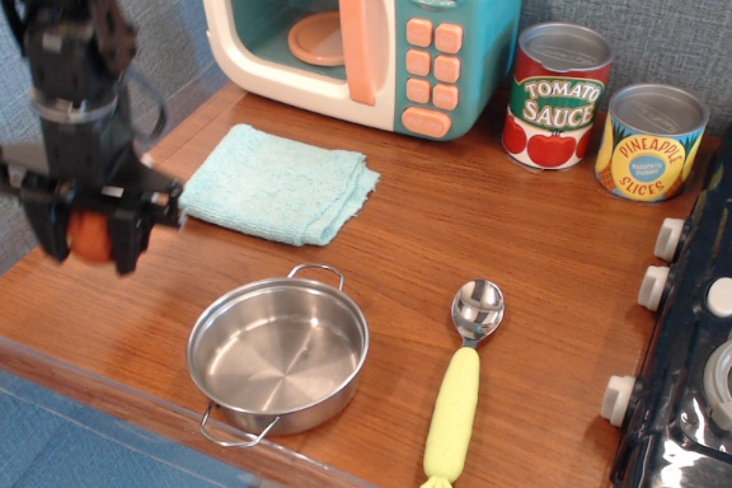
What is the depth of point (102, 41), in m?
0.349
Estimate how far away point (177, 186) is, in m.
0.417
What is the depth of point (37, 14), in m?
0.370
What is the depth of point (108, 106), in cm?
38.0
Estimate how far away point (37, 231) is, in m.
0.433
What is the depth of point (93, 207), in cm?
42.8
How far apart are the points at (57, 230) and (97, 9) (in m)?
0.151
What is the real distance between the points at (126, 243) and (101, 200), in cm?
2.7
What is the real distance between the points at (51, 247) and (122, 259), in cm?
4.1
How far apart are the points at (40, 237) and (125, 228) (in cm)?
5.4
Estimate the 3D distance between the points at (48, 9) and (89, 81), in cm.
4.1
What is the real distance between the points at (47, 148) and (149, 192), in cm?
5.3
